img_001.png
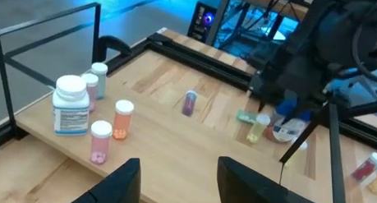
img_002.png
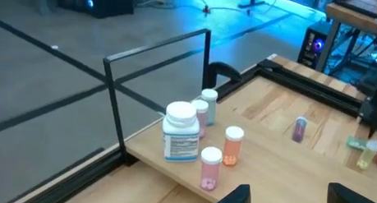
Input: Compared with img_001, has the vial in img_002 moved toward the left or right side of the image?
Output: right
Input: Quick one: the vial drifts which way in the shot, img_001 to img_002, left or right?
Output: right
